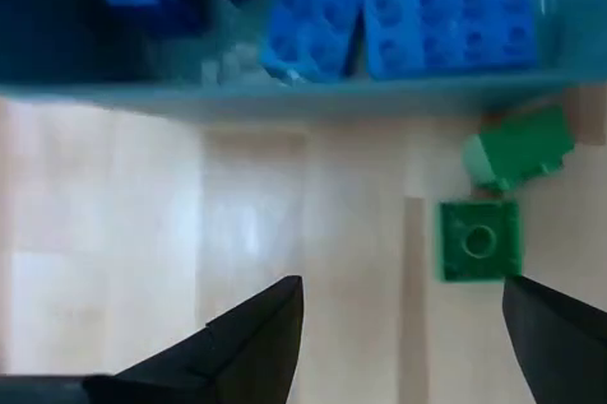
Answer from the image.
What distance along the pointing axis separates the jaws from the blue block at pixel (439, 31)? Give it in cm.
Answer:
8.1
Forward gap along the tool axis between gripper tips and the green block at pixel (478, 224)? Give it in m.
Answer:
0.057
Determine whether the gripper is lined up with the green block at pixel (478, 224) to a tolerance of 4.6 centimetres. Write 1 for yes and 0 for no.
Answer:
1
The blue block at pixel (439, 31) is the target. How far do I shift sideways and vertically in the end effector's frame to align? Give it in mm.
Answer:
20 right, 72 up
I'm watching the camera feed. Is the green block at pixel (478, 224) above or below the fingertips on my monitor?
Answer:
above
